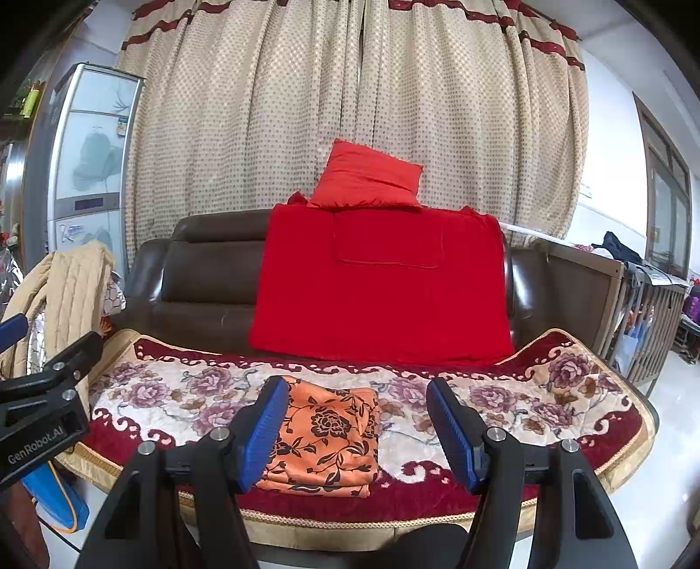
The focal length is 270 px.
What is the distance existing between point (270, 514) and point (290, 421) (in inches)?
6.71

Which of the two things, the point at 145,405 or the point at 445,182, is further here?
the point at 445,182

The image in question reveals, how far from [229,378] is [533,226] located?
5.076ft

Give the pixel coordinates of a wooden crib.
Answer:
(648, 307)

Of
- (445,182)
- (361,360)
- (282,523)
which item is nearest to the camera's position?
(282,523)

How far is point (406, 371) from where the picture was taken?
2.358 feet

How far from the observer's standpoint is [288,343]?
819 mm

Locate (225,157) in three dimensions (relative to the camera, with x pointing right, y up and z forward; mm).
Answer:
(-588, 682, 991)

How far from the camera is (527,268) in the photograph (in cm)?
100.5

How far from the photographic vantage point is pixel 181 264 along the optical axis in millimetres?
907

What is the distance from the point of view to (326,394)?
0.49 meters

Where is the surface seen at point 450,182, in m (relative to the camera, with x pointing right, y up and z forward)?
(0.459, 0.590, 1.124)

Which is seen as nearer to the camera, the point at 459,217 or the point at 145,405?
the point at 145,405

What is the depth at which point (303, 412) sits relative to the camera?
1.391ft

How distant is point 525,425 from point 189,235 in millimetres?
1303

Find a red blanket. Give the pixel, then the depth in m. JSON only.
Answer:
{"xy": [381, 285], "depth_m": 0.889}

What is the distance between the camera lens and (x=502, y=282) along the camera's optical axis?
90.1 centimetres

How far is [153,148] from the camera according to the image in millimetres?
890

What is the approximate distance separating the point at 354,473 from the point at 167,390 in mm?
531
